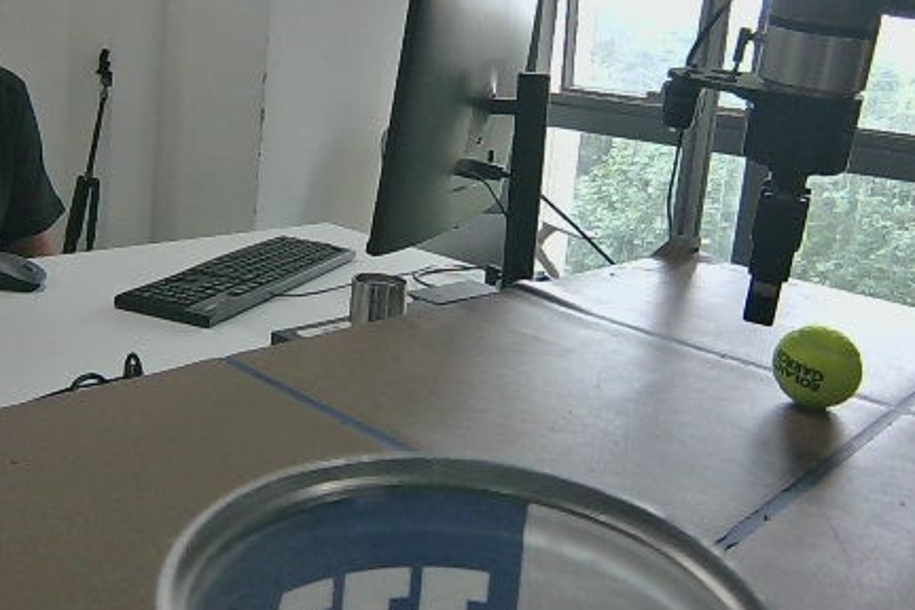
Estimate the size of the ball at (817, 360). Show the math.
Actual size ≈ 6.4 cm
Edge pixels: (817, 327), (817, 407)
Size in pixels = 407 - 327 = 80 px
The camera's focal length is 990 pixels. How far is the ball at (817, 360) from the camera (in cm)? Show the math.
Distance = focal length × actual size / size in pixels = 990 × 6.4 / 80 = 79.2 cm
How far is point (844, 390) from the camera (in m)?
0.779
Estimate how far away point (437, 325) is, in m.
0.946
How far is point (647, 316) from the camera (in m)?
1.031
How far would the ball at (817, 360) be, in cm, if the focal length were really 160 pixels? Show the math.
Distance = focal length × actual size / size in pixels = 160 × 6.4 / 80 = 12.8 cm
